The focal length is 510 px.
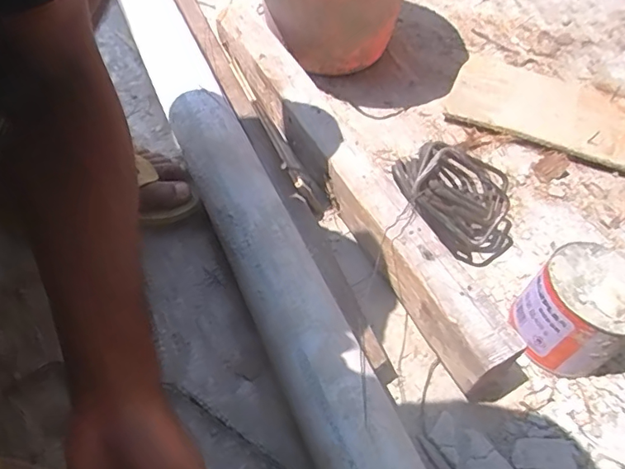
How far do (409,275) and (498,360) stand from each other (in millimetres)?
106

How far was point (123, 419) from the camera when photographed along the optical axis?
0.321 meters

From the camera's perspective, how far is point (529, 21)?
85.4 cm

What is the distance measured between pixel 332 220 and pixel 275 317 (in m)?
0.184

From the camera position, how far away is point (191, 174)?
1.846 ft

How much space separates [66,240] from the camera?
339mm

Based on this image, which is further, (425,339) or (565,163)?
(565,163)

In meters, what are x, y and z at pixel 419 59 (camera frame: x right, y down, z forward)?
(0.166, -0.271, 0.790)

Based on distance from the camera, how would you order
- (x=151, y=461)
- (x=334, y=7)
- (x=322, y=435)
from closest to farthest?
(x=151, y=461) → (x=322, y=435) → (x=334, y=7)

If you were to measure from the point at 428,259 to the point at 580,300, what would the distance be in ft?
0.448

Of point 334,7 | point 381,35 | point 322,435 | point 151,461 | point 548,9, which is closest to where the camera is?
point 151,461

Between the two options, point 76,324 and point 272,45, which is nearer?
point 76,324

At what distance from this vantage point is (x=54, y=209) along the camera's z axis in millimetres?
336

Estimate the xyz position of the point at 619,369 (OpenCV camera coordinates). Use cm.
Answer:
(30.2, 13.3, 50.4)

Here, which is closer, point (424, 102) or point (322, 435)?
point (322, 435)

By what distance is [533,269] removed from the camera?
1.853 ft

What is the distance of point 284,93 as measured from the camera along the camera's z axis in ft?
1.966

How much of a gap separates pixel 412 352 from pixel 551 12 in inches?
27.53

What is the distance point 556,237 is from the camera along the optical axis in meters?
0.599

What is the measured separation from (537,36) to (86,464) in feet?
2.787

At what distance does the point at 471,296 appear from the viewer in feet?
1.478

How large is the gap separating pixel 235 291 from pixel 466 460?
26.5cm

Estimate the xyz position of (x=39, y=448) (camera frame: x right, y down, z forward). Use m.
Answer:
(-0.233, 0.182, 0.429)
